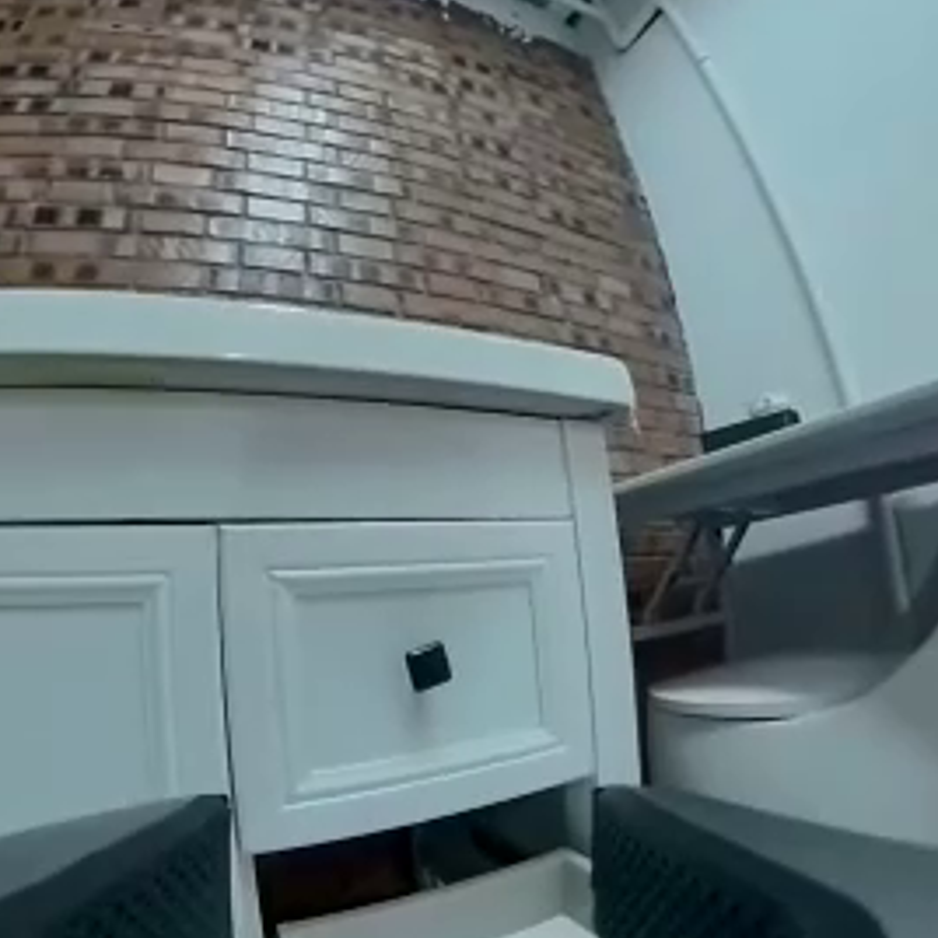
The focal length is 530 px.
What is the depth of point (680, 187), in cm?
119.8
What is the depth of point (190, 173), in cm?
86.0
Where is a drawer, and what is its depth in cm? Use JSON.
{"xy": [344, 740], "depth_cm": 34.1}
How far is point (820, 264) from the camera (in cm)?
89.9
